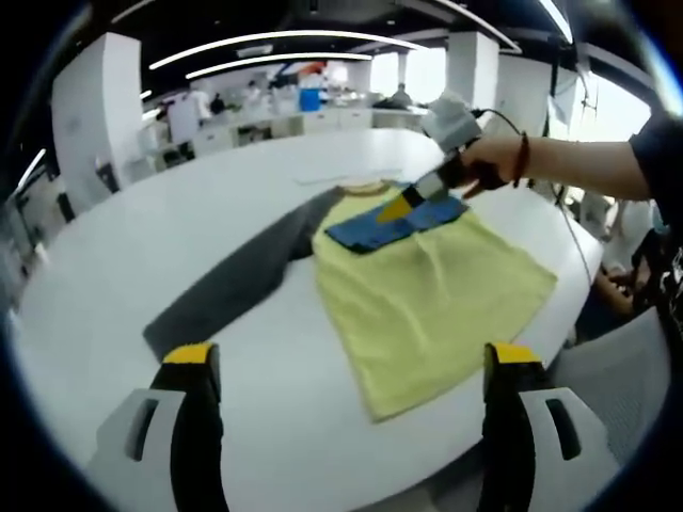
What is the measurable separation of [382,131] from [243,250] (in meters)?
1.038

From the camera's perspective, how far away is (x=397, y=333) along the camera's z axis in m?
0.231

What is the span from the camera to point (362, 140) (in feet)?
2.936

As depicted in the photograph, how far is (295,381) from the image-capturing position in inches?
7.36

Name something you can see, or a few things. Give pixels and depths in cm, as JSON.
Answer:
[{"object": "blue sleeve", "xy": [411, 222], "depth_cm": 38.7}, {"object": "yellow shirt", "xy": [427, 304], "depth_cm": 25.9}]

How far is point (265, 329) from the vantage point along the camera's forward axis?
0.231 metres

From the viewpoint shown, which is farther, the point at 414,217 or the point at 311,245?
the point at 414,217

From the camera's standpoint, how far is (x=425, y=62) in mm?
3858

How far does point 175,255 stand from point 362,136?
927mm

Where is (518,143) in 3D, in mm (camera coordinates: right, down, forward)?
(202, -129, 194)

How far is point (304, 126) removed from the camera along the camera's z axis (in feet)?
6.824

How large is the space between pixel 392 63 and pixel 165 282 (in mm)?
6669

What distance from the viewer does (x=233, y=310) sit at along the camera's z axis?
0.244 m

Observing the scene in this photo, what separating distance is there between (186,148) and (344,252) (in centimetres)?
379.0

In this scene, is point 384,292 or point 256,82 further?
point 256,82

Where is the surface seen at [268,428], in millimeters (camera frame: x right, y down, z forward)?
(-73, 159, 147)

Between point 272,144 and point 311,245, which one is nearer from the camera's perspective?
point 311,245

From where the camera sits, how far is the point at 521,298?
25.7cm
